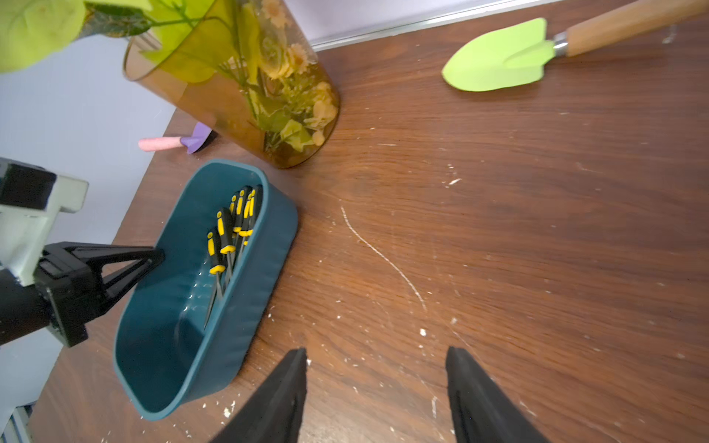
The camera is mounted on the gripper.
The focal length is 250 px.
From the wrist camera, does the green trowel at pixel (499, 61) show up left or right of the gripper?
right
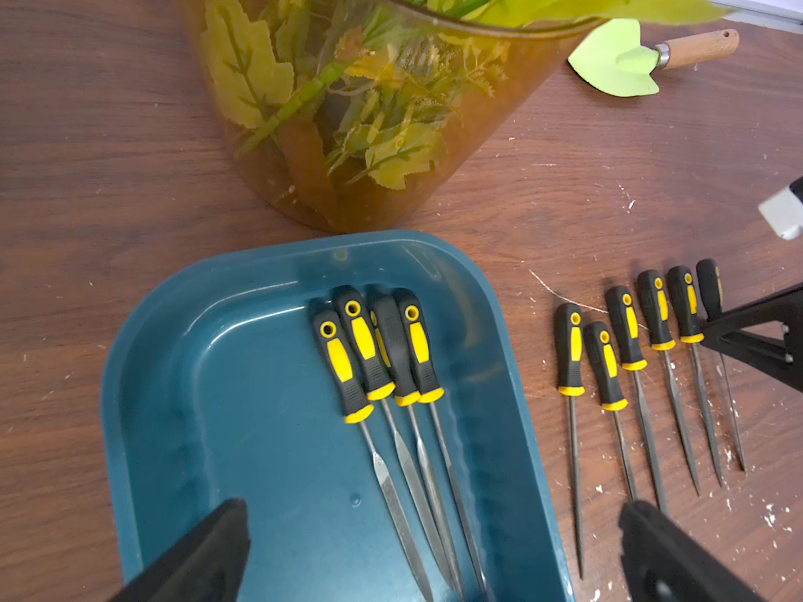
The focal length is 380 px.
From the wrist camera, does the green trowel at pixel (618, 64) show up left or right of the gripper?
right
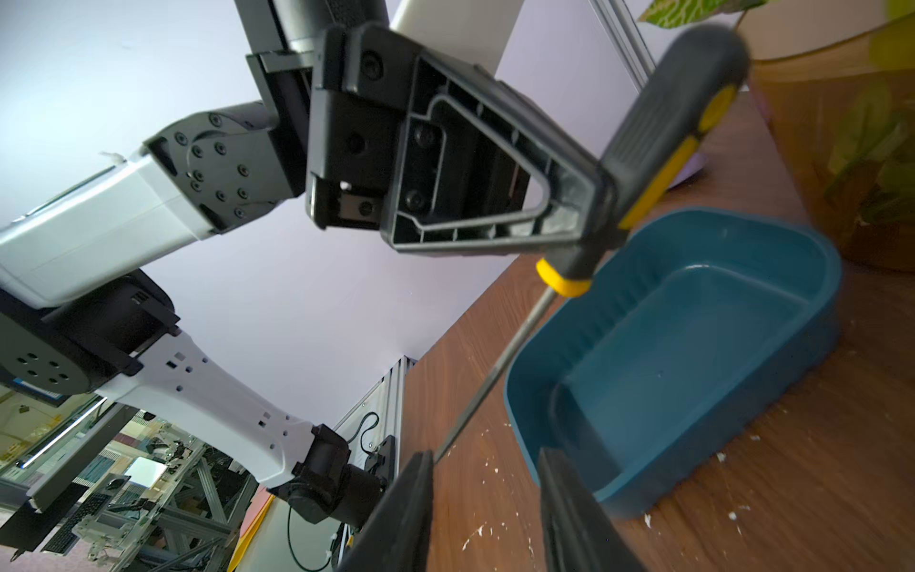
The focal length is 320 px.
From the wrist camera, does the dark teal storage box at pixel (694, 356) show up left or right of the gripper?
right
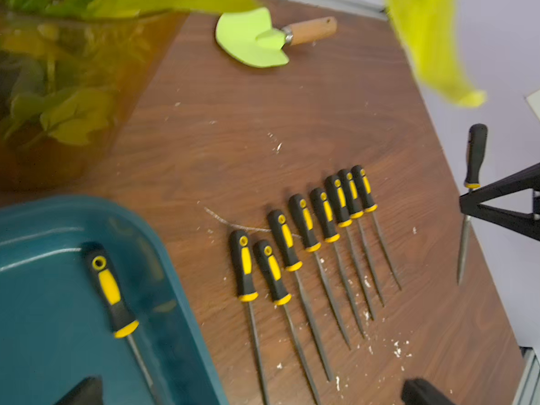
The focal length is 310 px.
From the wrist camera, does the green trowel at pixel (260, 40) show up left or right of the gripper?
right
